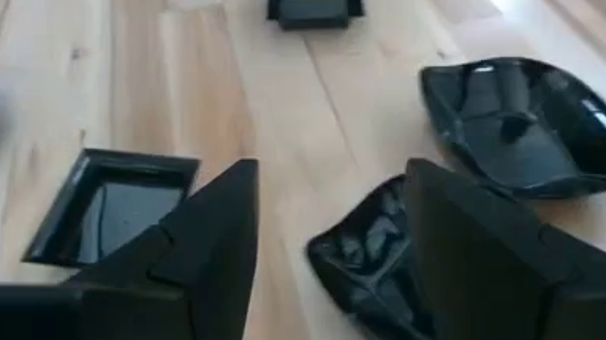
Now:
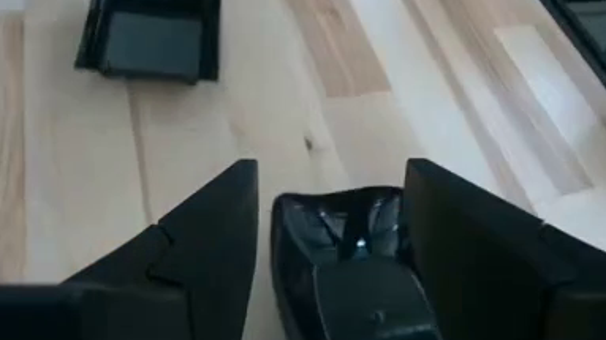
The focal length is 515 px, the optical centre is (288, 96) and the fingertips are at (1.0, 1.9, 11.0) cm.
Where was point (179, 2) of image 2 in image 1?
out of view
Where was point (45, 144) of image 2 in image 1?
[254, 74]
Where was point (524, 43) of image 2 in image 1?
out of view
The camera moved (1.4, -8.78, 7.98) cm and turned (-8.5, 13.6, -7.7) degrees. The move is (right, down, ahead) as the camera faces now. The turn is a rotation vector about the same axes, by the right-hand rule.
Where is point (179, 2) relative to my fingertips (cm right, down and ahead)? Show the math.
In image 1: out of view, so can't triangulate
Depth ≈ 25.8 cm
Right of the camera = (x − centre x) × depth ÷ focal length = (179 − 288) × 25.8 ÷ 515 = -5.5 cm
Down from the camera = (y − centre y) × depth ÷ focal length = (2 − 96) × 25.8 ÷ 515 = -4.7 cm
Offset = (right, down, depth) − fingertips = (-5.5, -4.7, 25.8) − (1.0, 1.9, 11.0) = (-6.5, -6.6, 14.8) cm
Is that point where the fingertips would close? no
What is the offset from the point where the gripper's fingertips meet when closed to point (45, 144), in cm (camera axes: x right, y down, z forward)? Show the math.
In image 1: (254, 74)
Lens distortion: small
Corrected for the turn = (254, 74) rotated by (8.5, -13.6, 7.7) degrees = (134, -20)
Shift in y = -20 − 144 = -164 px
Pixels from centre = -20 − 96 = -116 px
Depth = (focal length × move down − pixels from centre × move ahead) ÷ shift = (515 × (-8.78) − (-116) × 7.98) ÷ (-164) = (-4521.7 − (-925.68)) ÷ (-164) = -3596.02 ÷ (-164) = 21.9 cm
Right of the camera = (x − centre x) × depth ÷ focal length = (45 − 288) × 21.9 ÷ 515 = -10.3 cm
Down from the camera = (y − centre y) × depth ÷ focal length = (144 − 96) × 21.9 ÷ 515 = 2.0 cm
Offset = (right, down, depth) − fingertips = (-10.3, 2.0, 21.9) − (1.0, 1.9, 11.0) = (-11.3, 0.1, 10.9) cm
Is that point where the fingertips would close? no
